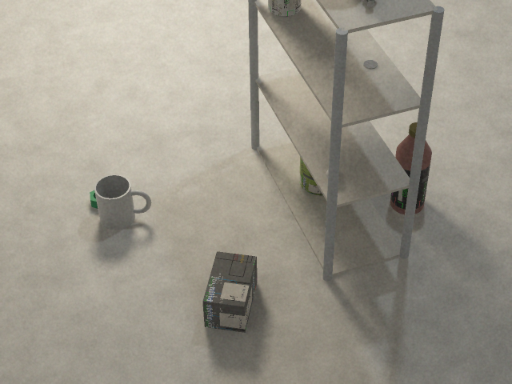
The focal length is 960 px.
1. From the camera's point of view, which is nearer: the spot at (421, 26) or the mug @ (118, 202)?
That would be the mug @ (118, 202).
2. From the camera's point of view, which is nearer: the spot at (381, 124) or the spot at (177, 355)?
That would be the spot at (177, 355).
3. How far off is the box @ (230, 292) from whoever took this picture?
Estimated at 1.68 metres.
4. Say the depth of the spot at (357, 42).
That's 1.70 metres.
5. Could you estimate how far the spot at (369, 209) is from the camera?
I'd estimate 1.91 metres.
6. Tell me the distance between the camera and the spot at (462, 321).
It's about 1.72 metres away.
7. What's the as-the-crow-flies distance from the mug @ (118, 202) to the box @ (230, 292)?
approx 0.31 metres
